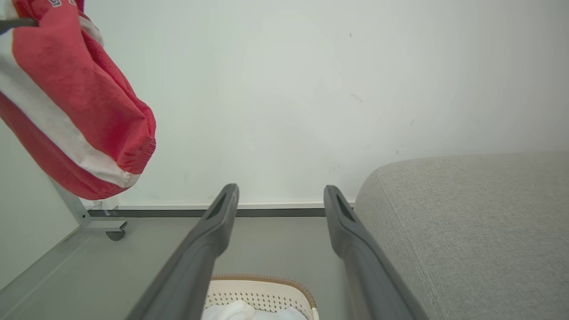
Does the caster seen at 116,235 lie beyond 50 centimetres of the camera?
yep

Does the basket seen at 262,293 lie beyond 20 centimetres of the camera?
yep

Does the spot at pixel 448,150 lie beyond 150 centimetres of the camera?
nope

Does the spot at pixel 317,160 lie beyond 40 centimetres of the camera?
yep

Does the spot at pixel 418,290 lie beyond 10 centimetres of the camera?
yep

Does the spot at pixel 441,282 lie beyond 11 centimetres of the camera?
yep

